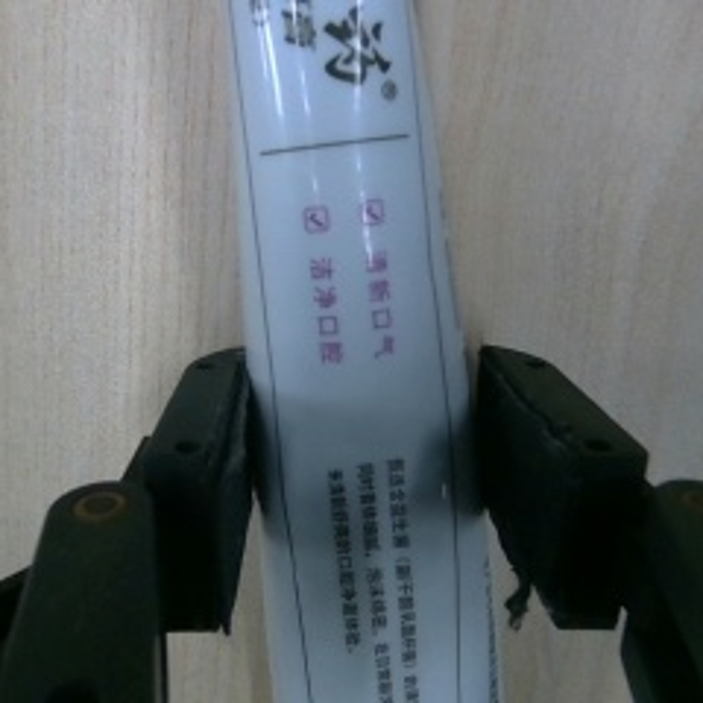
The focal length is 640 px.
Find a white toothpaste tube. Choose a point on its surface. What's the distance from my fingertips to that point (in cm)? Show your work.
Where the fingertips would meet: at (367, 393), depth: about 11.4 cm
White toothpaste tube: at (379, 631), depth: about 9.7 cm
Forward = object depth - fingertip depth = 9.7 - 11.4 = -1.7 cm
Right of the fingertips: about 0.1 cm
Down from the fingertips: about 3.5 cm
Straight-line distance = sqrt(forward^2 + right^2 + down^2) = sqrt((-1.7)^2 + 0.1^2 + 3.5^2) = 3.9 cm
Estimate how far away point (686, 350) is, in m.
0.108
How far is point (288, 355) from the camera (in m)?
0.080
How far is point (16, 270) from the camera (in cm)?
10.4
